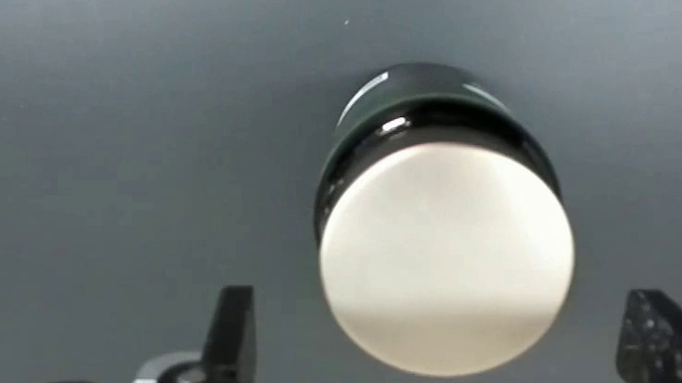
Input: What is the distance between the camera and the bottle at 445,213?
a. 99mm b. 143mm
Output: b
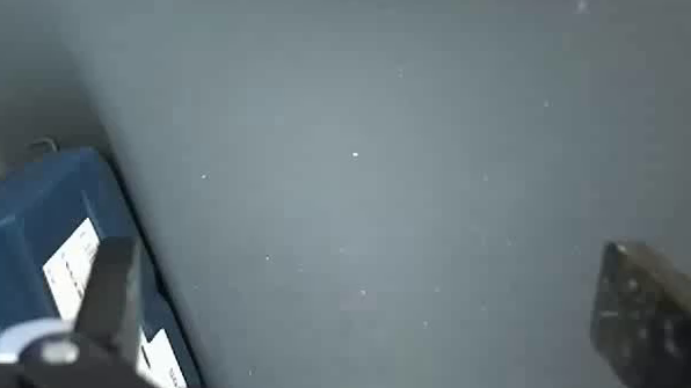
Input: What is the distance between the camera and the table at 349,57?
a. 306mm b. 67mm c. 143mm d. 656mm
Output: d
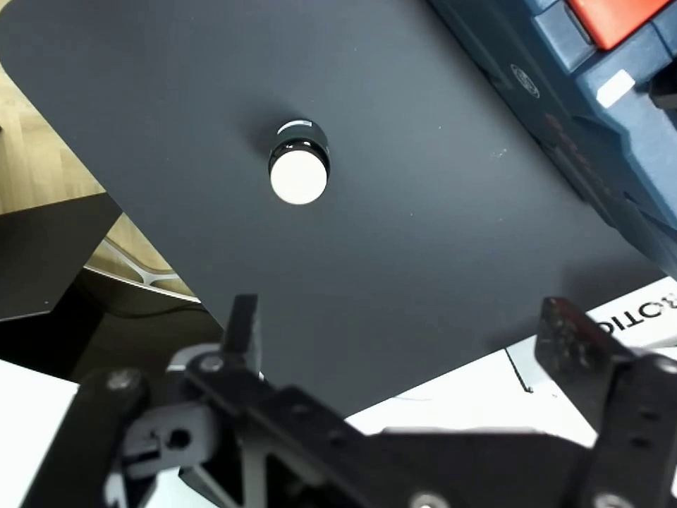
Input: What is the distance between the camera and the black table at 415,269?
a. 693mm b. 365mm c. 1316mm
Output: a
